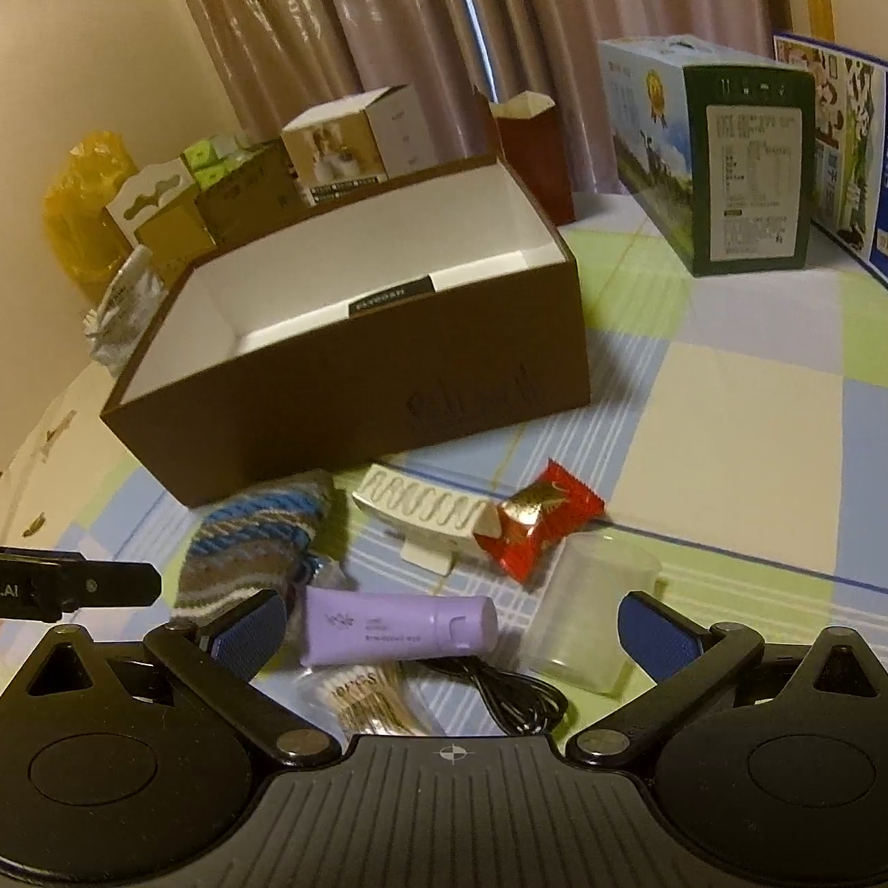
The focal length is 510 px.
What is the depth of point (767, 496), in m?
0.27
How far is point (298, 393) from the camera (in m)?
0.32
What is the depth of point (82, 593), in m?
0.16
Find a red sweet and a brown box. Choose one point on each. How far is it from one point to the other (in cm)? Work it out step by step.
Red sweet: at (557, 504), depth ≈ 28.5 cm
Brown box: at (417, 309), depth ≈ 27.9 cm
Gap in the image plane ≈ 13.5 cm
Depth gap = 28.5 − 27.9 = 0.6 cm
Straight-line distance = √(gap in the image plane² + depth gap²) = √(13.5² + 0.6²) = 13.5 cm
